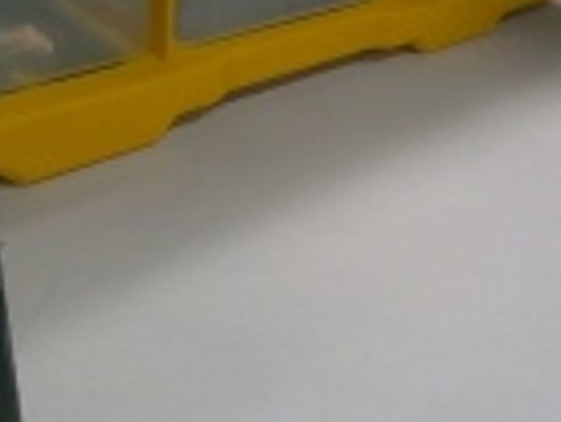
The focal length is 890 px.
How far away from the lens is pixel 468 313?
0.811ft

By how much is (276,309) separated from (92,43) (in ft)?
0.36

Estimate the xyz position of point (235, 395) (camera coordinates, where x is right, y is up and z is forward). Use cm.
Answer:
(-1.0, -4.4, 21.5)

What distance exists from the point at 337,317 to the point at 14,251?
92mm

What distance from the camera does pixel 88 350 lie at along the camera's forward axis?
224mm

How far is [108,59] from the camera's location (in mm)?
296

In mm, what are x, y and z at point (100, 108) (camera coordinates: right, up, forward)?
(-56, 32, 285)

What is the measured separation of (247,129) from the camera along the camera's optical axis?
32.1 centimetres

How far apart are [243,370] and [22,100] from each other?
0.11 metres

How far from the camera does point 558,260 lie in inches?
10.71

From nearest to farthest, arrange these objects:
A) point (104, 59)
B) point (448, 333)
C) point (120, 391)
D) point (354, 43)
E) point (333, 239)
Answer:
point (120, 391)
point (448, 333)
point (333, 239)
point (104, 59)
point (354, 43)

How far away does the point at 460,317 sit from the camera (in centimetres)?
24.6

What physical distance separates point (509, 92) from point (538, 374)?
0.558 ft

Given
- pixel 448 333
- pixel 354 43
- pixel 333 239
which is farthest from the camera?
pixel 354 43

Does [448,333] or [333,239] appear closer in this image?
[448,333]

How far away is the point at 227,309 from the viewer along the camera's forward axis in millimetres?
240

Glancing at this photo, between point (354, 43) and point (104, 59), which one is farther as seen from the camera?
point (354, 43)

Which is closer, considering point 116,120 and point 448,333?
point 448,333

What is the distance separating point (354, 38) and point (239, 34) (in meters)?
0.05

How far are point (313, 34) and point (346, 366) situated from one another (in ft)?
0.52

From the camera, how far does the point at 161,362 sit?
0.729 ft

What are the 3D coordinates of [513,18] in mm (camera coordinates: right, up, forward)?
(118, 97, 439)

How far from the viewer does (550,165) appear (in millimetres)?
320
